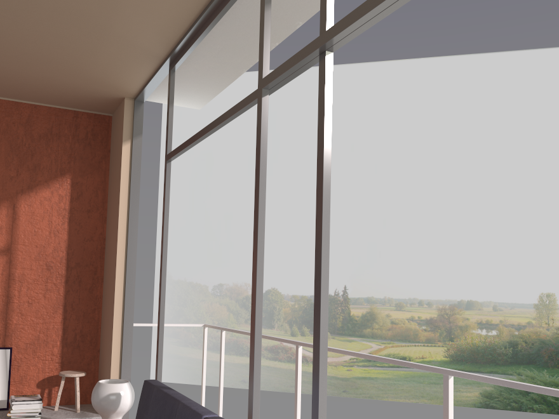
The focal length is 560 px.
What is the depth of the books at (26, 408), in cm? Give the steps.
Edges: (11, 408), (42, 407)
True span ≈ 26.6 cm
Span in pixels = √((42 − 11)² + (408 − 407)²) = 31 px
Distance = focal length × true span / span in pixels = 560 × 26.6 / 31 = 480.5 cm
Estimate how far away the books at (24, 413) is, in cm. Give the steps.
Edges: (6, 414), (41, 412)
True span ≈ 29.5 cm
Span in pixels = √((41 − 6)² + (414 − 412)²) = 35 px
Distance = focal length × true span / span in pixels = 560 × 29.5 / 35 = 472.0 cm
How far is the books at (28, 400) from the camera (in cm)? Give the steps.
Edges: (10, 399), (42, 399)
True span ≈ 27.8 cm
Span in pixels = 42 − 10 = 32 px
Distance = focal length × true span / span in pixels = 560 × 27.8 / 32 = 486.5 cm
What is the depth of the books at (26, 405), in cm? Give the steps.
Edges: (10, 406), (42, 404)
True span ≈ 27.3 cm
Span in pixels = √((42 − 10)² + (406 − 404)²) = 32 px
Distance = focal length × true span / span in pixels = 560 × 27.3 / 32 = 477.8 cm
